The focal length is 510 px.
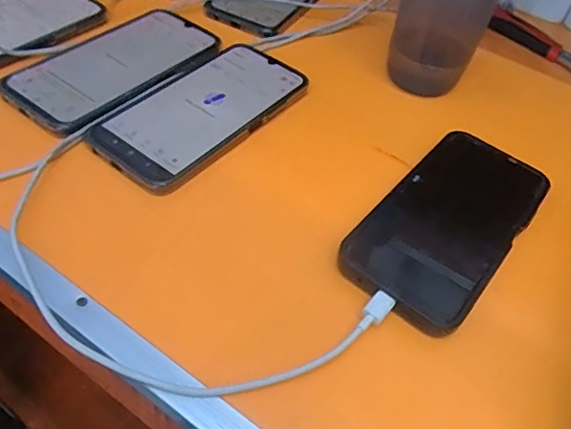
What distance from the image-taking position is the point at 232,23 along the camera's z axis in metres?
0.483

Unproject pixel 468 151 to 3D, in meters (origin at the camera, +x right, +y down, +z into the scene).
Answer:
(0.133, -0.046, 0.375)

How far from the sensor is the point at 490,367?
28.4 cm

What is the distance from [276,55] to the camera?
1.492 feet

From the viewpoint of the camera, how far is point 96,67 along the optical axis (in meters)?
0.399

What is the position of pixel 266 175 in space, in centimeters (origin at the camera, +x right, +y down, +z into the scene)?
(-1.4, -2.8, 36.7)

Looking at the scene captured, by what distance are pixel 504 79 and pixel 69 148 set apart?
14.68 inches

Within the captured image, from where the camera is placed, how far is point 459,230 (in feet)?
1.064

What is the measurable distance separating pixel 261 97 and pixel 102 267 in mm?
170

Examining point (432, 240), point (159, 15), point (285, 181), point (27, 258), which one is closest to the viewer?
point (27, 258)

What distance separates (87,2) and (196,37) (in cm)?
10.3

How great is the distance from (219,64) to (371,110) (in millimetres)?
129

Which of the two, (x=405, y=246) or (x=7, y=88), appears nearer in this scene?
(x=405, y=246)

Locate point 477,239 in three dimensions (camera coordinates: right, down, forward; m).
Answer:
(0.119, 0.015, 0.320)

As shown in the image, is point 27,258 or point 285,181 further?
point 285,181

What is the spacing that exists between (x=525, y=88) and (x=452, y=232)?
0.218 metres

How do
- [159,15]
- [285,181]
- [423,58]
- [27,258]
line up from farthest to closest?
[159,15]
[423,58]
[285,181]
[27,258]

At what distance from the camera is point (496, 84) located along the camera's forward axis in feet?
1.513

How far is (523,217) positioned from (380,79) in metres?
0.174

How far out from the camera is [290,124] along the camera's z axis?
39.1cm

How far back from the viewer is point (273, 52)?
0.458 m

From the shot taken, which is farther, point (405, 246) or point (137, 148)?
point (137, 148)

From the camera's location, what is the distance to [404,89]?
1.436 ft
